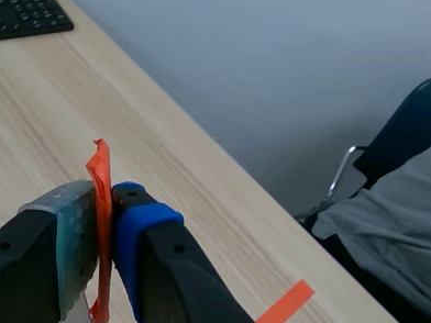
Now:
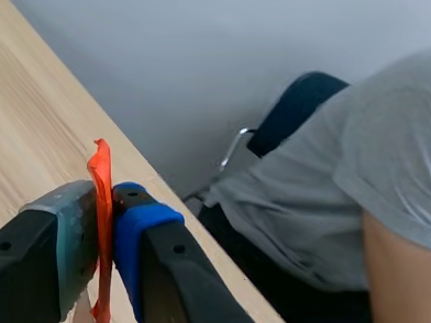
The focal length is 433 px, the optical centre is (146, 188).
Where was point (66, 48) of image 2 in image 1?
[150, 71]
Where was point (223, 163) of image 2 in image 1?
[332, 186]
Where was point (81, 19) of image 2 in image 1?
[168, 38]
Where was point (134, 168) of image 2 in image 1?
[264, 211]
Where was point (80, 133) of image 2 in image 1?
[199, 174]
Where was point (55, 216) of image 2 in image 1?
on the gripper
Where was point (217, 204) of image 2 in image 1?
[333, 235]
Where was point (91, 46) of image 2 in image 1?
[177, 66]
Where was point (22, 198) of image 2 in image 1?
hidden
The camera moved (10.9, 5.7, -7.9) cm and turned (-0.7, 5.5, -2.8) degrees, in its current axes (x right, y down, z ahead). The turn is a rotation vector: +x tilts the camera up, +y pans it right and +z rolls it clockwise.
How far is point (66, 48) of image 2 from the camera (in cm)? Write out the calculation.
Match in image 1: (150, 71)
Lens distortion: small
With the camera's turn undone = (150, 71) rotated by (0.7, -5.5, 2.8) degrees = (114, 64)
Shift in x = 114 - 66 = 48 px
Pixels from centre = 114 - 146 = -32 px
Depth = (focal length * move right - pixels from centre * move ahead) / shift = (433 * 10.9 - (-32) * (-7.9)) / 48 = (4719.7 - 252.8) / 48 = 4466.9 / 48 = 93.1 cm
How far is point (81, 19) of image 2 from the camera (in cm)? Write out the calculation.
Match in image 1: (168, 38)
Lens distortion: small
With the camera's turn undone = (168, 38) rotated by (0.7, -5.5, 2.8) degrees = (134, 32)
Shift in x = 134 - 81 = 53 px
Pixels from centre = 134 - 146 = -12 px
Depth = (focal length * move right - pixels from centre * move ahead) / shift = (433 * 10.9 - (-12) * (-7.9)) / 53 = (4719.7 - 94.8) / 53 = 4624.9 / 53 = 87.3 cm
